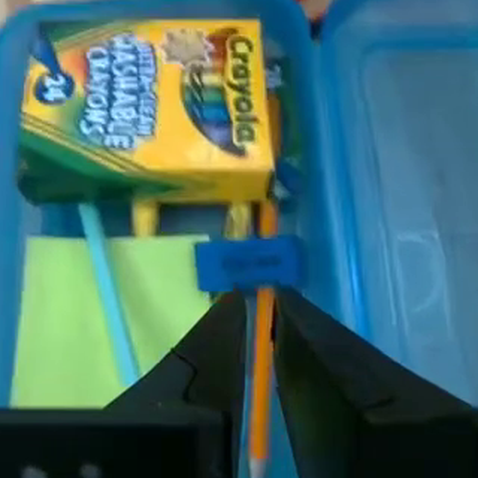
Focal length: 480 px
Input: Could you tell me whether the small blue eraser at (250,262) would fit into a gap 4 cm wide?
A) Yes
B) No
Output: A
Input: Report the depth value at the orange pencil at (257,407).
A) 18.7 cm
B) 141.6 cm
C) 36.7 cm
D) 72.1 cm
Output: A
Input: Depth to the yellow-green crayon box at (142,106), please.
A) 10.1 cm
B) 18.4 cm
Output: B
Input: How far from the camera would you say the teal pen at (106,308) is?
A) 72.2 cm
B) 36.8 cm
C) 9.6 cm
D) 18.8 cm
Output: D
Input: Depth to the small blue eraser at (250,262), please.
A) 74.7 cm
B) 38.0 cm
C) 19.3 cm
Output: C
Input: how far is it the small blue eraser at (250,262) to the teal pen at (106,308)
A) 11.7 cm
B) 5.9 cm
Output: B
